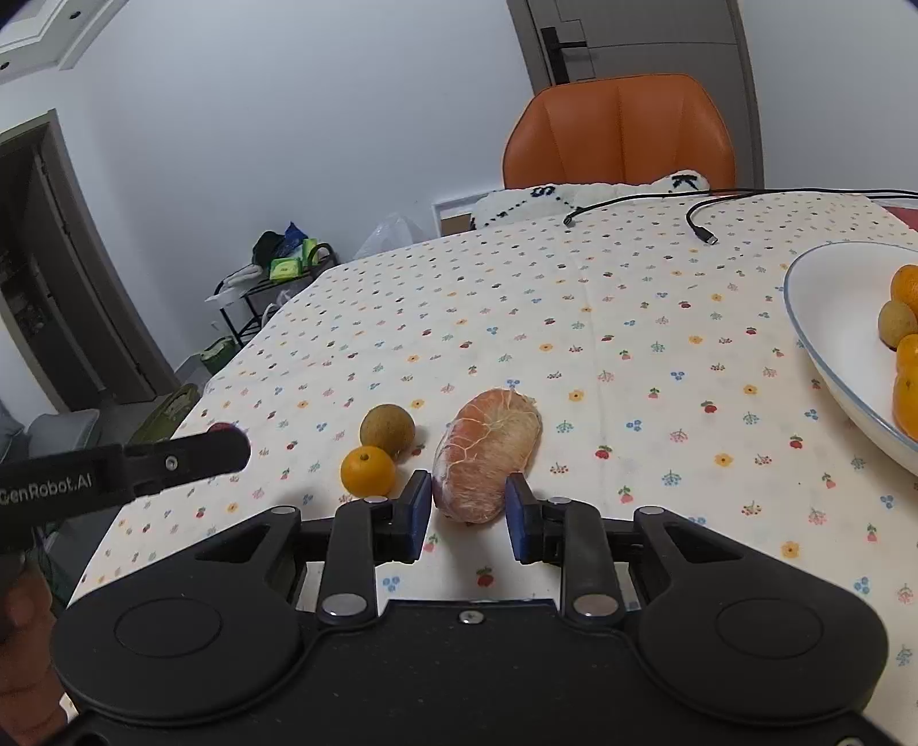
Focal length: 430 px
Am I right that the peeled pomelo segment located at (492, 436) is wider than 3 in? Answer yes or no.
no
How far does the white plate located at (836, 294) lie from the point of view of this shot? Report lengths in inches. A rough figure will do.
about 7 in
